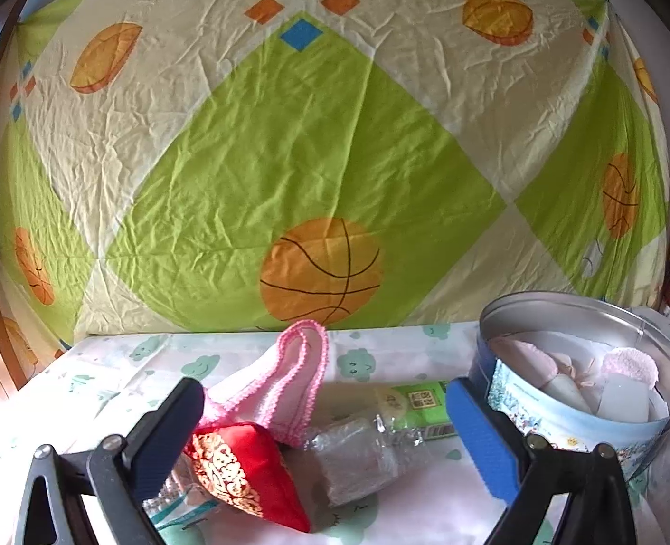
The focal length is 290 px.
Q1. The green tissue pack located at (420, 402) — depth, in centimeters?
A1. 20.8 cm.

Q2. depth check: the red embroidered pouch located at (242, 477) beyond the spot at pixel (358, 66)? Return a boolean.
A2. false

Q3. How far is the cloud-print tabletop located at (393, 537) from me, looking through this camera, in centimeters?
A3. Estimated at 11.7 cm.

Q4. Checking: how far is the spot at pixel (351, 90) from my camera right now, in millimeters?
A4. Its depth is about 273 mm.

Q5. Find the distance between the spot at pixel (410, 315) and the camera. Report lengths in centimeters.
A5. It's about 39.1 cm away.

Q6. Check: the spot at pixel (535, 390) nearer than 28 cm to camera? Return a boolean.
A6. true

